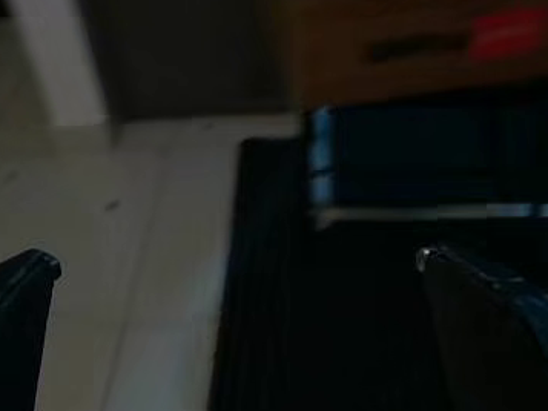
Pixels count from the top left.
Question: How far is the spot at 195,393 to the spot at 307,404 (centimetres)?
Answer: ~18.4cm.

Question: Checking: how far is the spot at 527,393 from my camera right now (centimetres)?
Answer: ~8.3cm.

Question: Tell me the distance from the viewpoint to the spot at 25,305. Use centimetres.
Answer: ~8.4cm.

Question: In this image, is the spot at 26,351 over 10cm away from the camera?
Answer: No.

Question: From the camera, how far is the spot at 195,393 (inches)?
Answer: ~40.0in.

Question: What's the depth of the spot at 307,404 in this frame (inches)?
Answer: ~38.0in.

